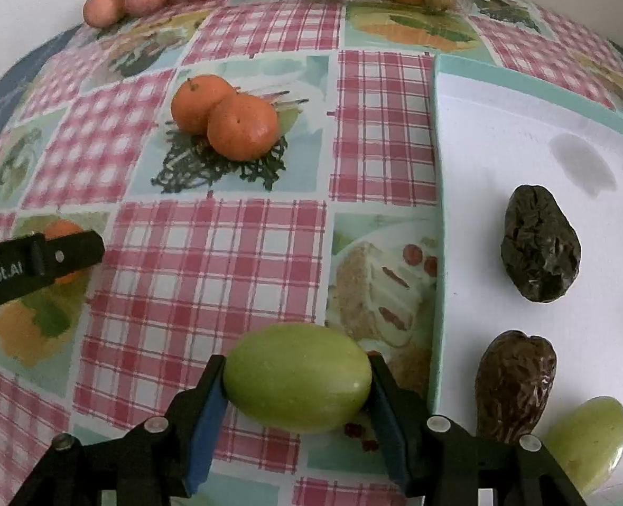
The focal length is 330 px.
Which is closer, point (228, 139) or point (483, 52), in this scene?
point (228, 139)

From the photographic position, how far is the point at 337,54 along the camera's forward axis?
0.192m

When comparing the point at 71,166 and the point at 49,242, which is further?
the point at 71,166

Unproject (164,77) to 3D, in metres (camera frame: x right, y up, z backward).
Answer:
(-0.111, 0.140, -0.207)

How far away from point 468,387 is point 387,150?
121 millimetres

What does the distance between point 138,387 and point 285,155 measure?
13.8 centimetres

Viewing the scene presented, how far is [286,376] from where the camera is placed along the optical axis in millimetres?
90

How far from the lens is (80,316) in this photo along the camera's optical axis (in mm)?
142

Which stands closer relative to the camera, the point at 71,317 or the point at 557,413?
the point at 557,413

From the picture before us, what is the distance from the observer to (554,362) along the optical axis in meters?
0.090

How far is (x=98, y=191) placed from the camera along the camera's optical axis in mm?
174

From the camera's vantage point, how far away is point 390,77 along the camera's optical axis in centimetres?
18.0

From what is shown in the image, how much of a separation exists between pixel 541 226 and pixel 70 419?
240mm

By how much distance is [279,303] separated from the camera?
13.7cm

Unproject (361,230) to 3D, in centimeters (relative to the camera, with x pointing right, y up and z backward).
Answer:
(2.3, 1.0, -14.6)

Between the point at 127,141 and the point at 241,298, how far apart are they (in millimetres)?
145

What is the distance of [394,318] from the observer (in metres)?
0.130

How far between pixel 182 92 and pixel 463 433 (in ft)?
0.645

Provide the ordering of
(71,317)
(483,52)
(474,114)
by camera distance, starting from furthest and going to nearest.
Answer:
(483,52), (474,114), (71,317)

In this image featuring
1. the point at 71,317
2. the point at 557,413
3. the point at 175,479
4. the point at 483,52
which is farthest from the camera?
the point at 483,52

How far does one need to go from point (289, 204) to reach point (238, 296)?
0.049 m

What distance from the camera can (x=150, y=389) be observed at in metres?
0.125

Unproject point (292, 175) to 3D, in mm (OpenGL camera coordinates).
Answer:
(-9, 39, -161)
